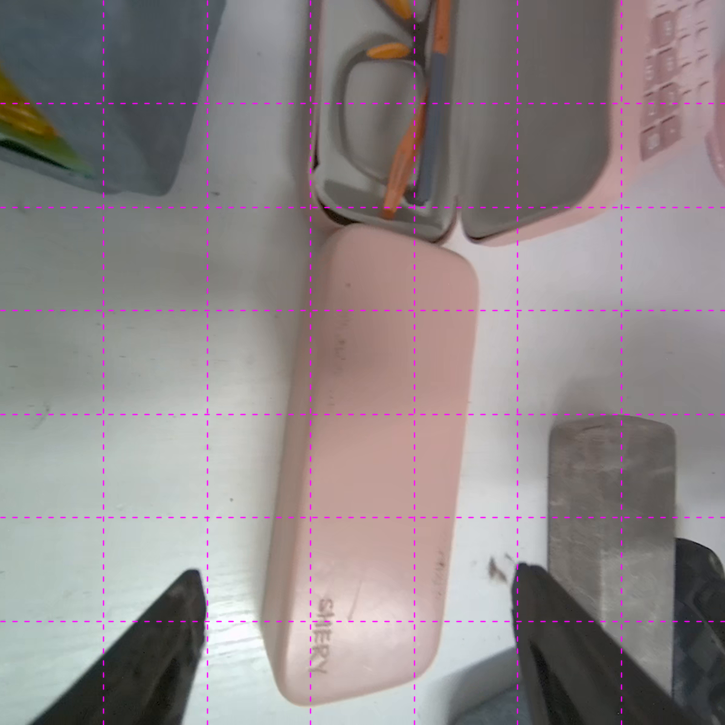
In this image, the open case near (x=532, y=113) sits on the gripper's right.
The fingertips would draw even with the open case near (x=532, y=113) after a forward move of 11.2 cm.
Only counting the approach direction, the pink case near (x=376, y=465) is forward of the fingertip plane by 5.7 cm.
